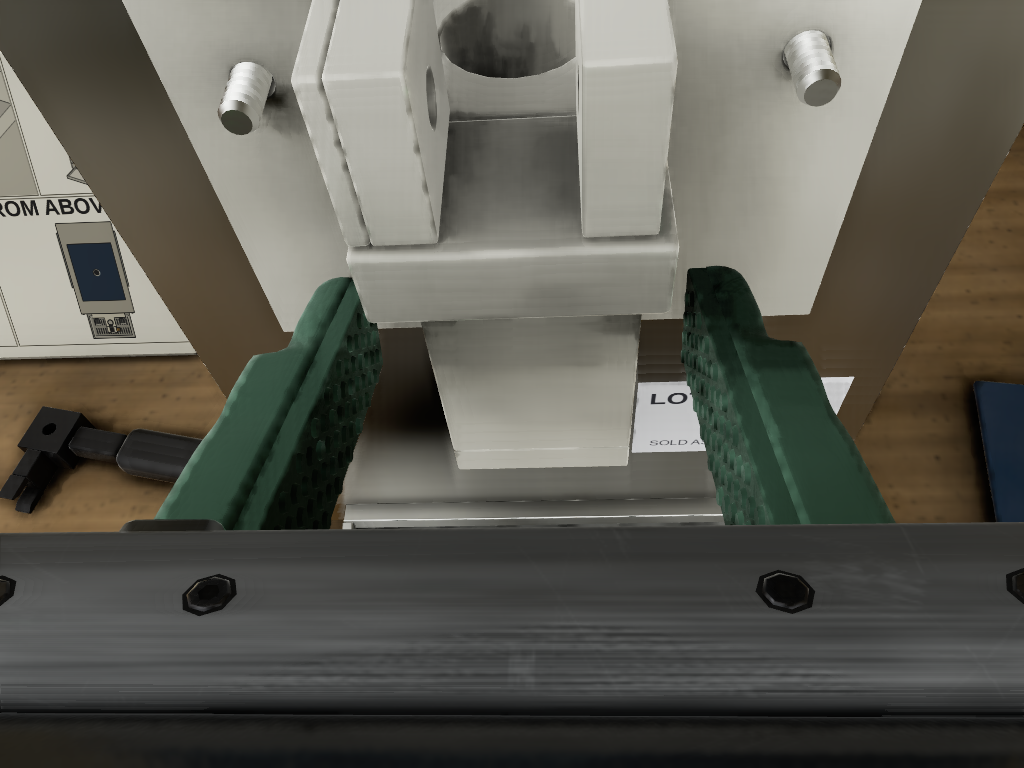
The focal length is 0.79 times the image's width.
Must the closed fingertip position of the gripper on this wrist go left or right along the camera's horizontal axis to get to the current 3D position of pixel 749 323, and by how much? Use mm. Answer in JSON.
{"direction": "right", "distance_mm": 36}

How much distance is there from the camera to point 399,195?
0.332 feet

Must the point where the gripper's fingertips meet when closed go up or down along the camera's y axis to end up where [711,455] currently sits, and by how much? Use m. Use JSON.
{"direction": "down", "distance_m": 0.025}

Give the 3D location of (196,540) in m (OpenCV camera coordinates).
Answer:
(-0.031, 0.015, 0.079)

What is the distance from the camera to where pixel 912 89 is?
191mm

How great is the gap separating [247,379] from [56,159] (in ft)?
1.269

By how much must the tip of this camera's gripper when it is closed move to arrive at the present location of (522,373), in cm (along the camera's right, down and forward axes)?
(-0.1, 1.1, 1.4)

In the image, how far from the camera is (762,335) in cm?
13.2

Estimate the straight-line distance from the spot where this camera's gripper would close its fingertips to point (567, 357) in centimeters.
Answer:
1.5

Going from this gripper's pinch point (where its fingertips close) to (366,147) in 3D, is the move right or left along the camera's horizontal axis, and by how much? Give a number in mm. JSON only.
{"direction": "left", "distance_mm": 20}

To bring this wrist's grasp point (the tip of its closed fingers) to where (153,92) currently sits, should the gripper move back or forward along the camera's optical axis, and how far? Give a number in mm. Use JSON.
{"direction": "forward", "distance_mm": 32}

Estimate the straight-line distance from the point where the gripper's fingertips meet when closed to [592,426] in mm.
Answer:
43

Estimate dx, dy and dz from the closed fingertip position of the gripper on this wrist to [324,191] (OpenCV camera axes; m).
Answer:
(-0.048, -0.032, 0.030)

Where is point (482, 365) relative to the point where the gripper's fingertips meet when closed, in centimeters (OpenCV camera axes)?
(-1.0, 0.9, 1.2)

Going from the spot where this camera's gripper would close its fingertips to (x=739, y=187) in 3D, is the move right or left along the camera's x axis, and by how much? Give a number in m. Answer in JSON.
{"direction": "right", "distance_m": 0.050}

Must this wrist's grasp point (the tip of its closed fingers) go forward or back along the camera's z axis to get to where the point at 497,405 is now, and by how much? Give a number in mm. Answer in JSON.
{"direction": "forward", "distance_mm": 25}

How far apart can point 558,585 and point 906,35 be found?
141 millimetres

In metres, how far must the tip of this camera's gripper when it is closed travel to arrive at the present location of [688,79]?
0.059

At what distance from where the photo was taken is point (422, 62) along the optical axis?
3.92 inches
